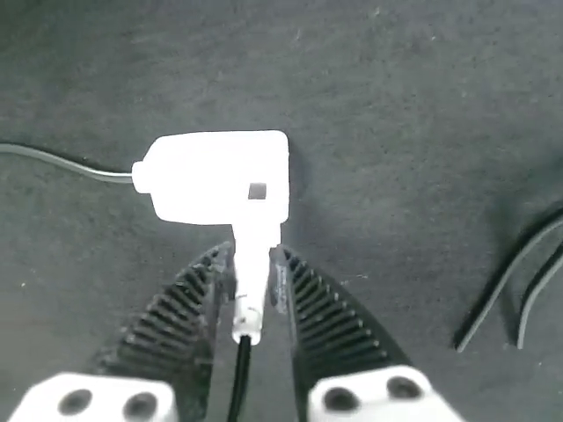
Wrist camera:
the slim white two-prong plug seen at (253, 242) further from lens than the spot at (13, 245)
nope
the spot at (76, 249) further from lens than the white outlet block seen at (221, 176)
yep
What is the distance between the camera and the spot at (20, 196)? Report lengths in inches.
6.5 in
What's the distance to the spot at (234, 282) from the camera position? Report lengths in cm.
12.7 cm
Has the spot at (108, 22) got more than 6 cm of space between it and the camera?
yep
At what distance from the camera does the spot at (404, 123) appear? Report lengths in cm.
14.6 cm
